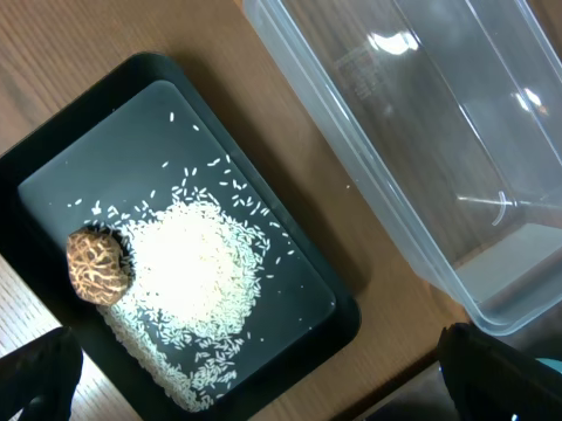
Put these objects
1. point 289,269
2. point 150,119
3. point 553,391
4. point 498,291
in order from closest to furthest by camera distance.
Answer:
point 553,391, point 498,291, point 150,119, point 289,269

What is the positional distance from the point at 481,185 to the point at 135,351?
0.338 meters

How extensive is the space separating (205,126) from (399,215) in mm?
171

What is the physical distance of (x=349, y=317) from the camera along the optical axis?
329mm

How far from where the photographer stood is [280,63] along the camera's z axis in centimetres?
31.0

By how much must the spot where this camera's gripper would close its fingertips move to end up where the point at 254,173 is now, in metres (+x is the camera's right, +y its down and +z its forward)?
(-0.016, -0.065, 0.221)

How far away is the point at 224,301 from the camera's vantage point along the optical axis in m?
0.326

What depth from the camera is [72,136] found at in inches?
11.71

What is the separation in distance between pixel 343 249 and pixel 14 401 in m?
0.289

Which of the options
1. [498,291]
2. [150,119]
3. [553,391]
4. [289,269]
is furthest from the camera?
[289,269]

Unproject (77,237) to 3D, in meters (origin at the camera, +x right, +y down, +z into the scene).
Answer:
(-0.161, 0.022, 0.292)

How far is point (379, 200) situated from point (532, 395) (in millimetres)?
230

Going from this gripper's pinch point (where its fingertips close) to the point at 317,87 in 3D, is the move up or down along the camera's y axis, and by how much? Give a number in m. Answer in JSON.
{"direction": "up", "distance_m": 0.116}

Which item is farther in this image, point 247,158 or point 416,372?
point 416,372

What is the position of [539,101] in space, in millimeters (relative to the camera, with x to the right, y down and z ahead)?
(177, -75, 269)

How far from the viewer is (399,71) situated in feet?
1.084

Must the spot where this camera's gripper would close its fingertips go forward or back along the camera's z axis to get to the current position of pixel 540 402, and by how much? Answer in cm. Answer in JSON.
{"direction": "back", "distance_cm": 2.9}

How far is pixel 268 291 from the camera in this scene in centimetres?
33.0

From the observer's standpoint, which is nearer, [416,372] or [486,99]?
[486,99]

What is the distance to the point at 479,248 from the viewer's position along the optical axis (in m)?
0.349

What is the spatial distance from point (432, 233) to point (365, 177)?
0.105 metres

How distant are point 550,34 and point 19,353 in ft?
1.452

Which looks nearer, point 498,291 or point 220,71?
point 498,291

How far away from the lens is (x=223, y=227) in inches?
12.63

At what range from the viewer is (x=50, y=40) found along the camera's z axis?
0.297m

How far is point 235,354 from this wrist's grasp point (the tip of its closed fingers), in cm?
25.5

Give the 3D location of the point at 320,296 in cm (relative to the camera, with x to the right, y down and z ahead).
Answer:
(3.4, 7.6, 33.7)
